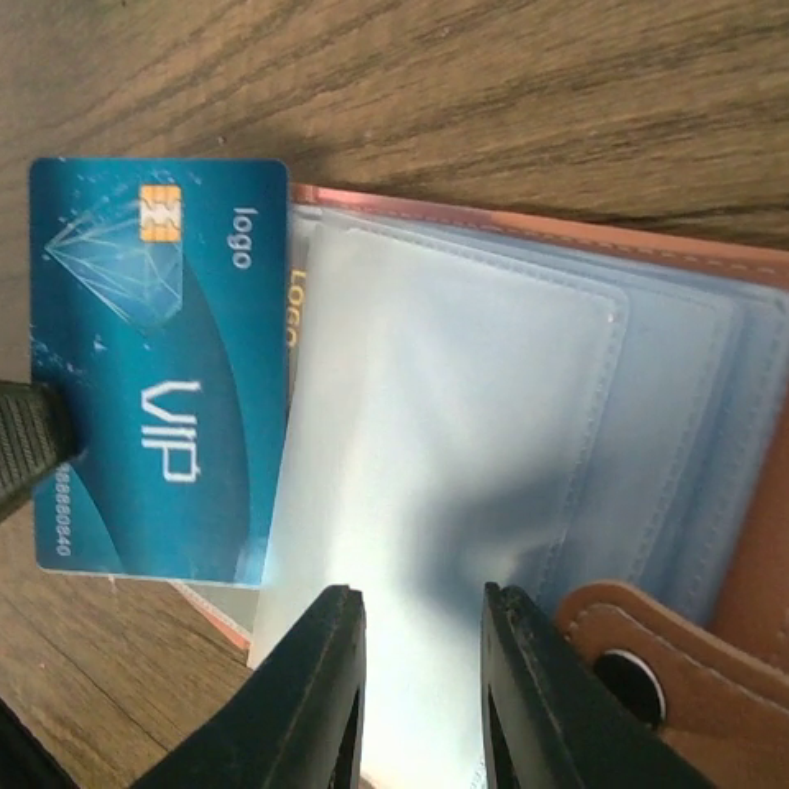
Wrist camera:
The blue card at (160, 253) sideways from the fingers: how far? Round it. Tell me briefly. Just about 2 inches to the left.
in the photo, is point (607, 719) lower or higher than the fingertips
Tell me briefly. In the photo, point (607, 719) appears lower than the fingertips.
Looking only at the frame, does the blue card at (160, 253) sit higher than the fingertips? Yes.
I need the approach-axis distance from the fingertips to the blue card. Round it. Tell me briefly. 2 inches more.
